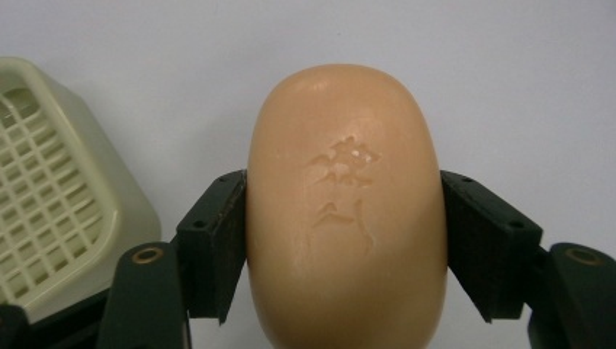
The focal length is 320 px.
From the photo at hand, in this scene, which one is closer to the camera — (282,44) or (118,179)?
(118,179)

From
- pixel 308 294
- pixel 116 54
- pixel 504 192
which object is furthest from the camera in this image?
pixel 116 54

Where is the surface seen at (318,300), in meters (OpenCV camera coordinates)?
(0.002, 0.028, 0.071)

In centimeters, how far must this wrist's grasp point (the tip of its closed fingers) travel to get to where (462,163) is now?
9.1

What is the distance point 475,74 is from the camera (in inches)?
7.28

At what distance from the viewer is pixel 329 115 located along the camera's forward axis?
0.080 metres

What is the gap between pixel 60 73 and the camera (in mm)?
188

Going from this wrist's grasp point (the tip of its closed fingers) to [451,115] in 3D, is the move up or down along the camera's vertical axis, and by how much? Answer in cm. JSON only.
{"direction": "up", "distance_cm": 4.1}

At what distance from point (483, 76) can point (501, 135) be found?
39 millimetres

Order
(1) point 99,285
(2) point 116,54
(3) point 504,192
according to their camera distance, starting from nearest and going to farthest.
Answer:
(1) point 99,285 < (3) point 504,192 < (2) point 116,54

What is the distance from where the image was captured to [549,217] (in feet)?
0.515

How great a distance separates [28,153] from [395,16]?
0.218 m

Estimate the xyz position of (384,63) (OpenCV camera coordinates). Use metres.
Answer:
(0.045, -0.067, 0.188)

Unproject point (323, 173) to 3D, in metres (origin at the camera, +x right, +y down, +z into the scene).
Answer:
(0.004, 0.000, 0.076)

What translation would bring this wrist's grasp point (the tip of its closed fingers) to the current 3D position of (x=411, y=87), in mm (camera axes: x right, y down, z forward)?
(50, -58, 69)

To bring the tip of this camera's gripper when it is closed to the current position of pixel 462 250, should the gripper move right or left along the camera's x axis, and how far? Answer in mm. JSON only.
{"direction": "right", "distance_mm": 31}

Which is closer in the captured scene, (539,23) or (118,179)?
(118,179)

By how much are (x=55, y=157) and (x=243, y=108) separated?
95mm

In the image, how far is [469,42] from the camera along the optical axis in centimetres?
19.3

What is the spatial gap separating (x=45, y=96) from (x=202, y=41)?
0.088 metres

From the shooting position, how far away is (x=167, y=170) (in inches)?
6.56

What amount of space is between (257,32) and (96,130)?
0.108 meters

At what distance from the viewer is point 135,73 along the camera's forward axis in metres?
0.187

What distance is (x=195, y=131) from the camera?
0.174 metres

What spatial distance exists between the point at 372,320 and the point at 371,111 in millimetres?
50

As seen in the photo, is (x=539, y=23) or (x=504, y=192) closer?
(x=504, y=192)

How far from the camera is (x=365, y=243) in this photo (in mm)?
72
